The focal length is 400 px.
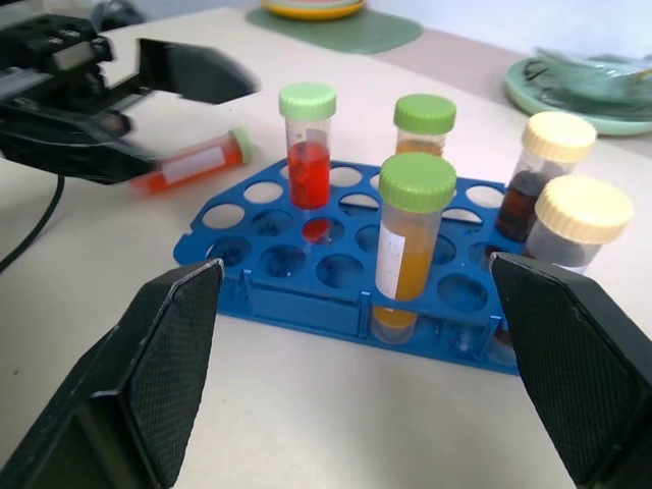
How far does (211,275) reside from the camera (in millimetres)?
90

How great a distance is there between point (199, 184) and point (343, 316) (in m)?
0.201

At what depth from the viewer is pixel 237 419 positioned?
8.33 inches

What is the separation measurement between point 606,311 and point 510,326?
0.078ft

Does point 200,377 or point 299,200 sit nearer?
point 200,377

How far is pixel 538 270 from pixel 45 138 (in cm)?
16.9

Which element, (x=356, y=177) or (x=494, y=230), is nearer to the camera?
(x=494, y=230)

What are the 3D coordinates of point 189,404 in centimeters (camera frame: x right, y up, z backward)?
(-2.5, -3.0, -7.6)

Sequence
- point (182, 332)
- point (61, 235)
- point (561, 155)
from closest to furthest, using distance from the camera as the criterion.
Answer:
point (182, 332)
point (561, 155)
point (61, 235)

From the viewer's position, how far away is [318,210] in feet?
0.892

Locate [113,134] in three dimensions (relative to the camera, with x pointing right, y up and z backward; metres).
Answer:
(-0.076, 0.041, -0.147)

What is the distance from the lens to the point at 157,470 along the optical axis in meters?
0.064

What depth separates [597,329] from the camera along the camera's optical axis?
0.212 feet

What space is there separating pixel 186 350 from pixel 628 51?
68.0cm

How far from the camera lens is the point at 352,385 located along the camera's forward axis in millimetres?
225

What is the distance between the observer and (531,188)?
227 mm

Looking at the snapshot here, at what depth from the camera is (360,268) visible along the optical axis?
0.777 ft

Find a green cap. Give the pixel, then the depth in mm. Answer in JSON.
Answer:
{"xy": [242, 145], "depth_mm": 369}
